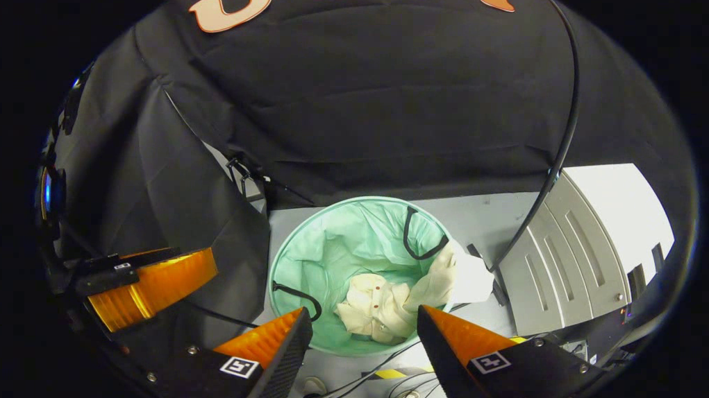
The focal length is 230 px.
Need the closer of point <244, 96> and point <480, 78> to the camera.
Answer: point <480, 78>
